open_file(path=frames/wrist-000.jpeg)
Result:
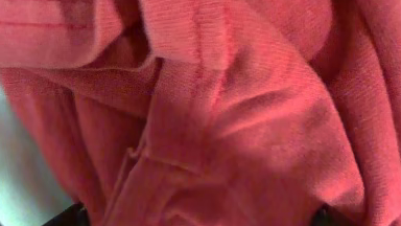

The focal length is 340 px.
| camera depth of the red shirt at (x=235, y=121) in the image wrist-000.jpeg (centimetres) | 9 |
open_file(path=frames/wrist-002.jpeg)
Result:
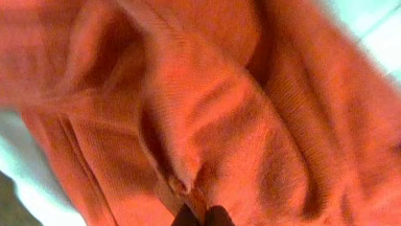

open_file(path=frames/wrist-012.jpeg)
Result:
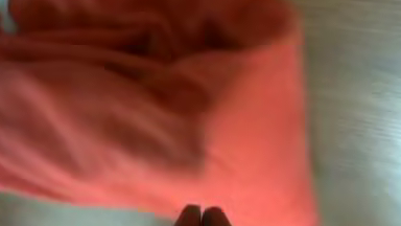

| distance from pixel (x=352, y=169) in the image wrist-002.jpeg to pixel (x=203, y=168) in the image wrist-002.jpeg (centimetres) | 5 |
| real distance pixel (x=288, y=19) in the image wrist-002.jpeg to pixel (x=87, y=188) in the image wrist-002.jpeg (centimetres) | 9 |
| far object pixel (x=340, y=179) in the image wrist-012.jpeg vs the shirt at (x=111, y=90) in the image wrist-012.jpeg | pixel (x=340, y=179) in the image wrist-012.jpeg |
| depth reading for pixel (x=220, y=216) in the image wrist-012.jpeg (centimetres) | 8 |
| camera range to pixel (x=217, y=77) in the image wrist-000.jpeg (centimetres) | 8 |
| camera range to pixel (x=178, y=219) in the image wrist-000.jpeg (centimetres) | 10 |
